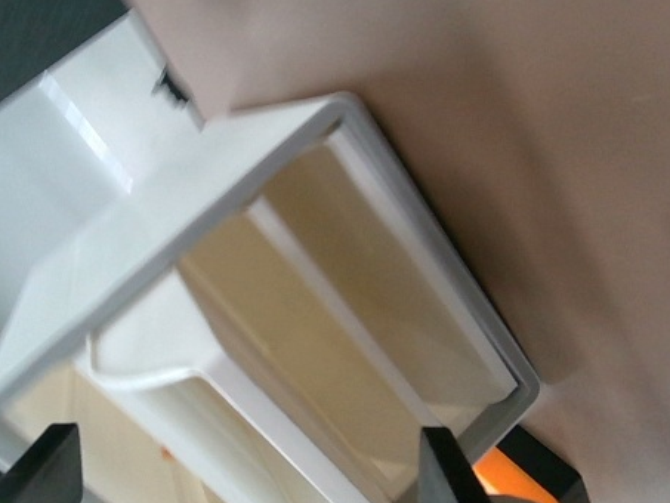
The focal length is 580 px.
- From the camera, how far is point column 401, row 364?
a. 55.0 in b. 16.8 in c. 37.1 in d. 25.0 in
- b.
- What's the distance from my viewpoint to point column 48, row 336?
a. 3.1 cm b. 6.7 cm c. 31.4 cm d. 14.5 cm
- c.
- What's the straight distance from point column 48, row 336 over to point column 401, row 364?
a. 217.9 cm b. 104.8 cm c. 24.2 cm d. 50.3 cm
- c.
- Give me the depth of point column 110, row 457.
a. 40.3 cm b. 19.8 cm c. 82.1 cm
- a.
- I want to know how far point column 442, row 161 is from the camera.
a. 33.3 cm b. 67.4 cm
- a.
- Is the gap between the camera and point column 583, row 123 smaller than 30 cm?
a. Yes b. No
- a.
